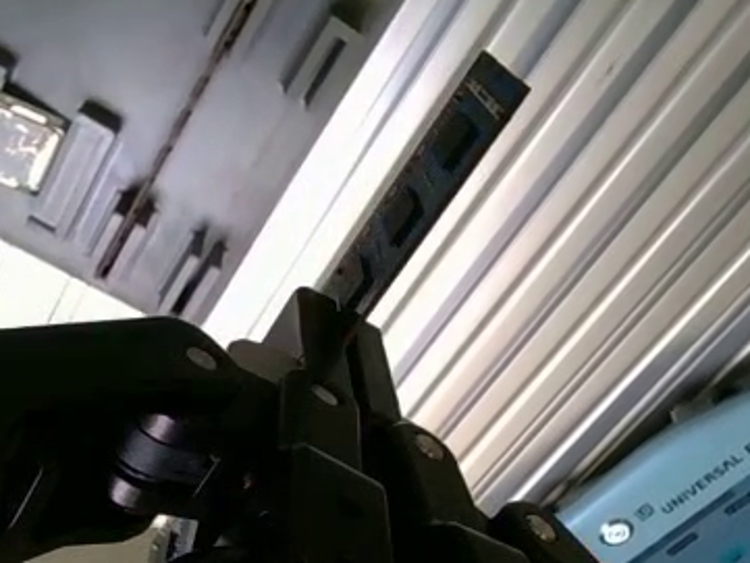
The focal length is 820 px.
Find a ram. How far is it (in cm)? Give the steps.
Location: (429, 183)
Edges: (343, 303), (506, 69)
Size in the image = sqrt((506 - 343)**2 + (303 - 69)**2) = 285 px
Real size ~ 4.8 cm
Depth = focal length * real size / size in the image = 820 * 4.8 / 285 = 13.8 cm
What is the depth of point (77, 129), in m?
0.33
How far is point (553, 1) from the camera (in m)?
0.32
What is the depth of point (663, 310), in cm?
39.1
